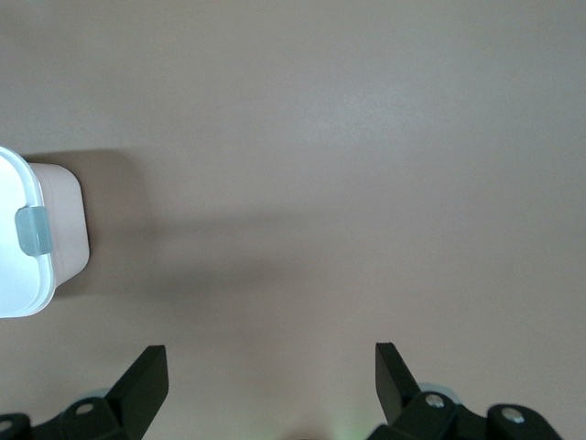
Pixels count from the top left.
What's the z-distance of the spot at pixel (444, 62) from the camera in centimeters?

55.8

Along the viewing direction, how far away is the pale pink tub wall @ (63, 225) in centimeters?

53.8

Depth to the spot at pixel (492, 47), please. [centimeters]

55.1

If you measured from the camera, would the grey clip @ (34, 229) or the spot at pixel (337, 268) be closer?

grey clip @ (34, 229)

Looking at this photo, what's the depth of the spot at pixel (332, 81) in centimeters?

56.9

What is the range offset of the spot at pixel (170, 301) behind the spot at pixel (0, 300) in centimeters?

15.7

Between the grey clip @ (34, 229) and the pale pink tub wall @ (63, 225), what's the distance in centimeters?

7.6

